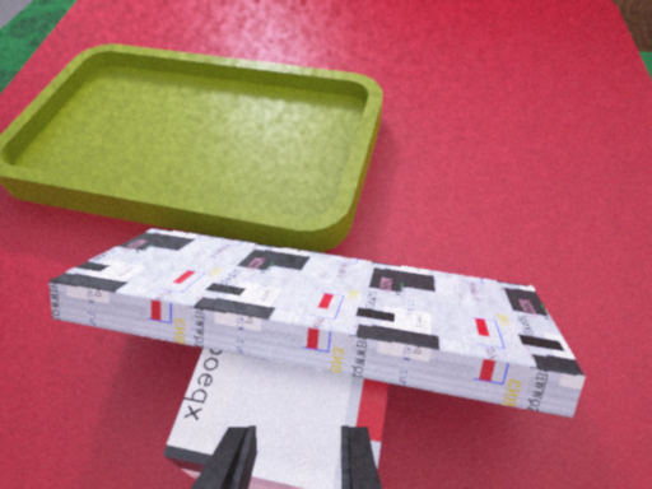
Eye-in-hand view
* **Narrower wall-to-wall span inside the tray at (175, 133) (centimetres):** 10.8
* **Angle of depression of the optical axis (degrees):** 54
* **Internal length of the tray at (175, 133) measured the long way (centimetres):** 18.8
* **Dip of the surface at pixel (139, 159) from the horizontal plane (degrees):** 0
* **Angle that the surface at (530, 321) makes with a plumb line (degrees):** 54
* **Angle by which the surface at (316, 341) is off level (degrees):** 54
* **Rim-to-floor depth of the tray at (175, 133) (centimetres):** 1.1
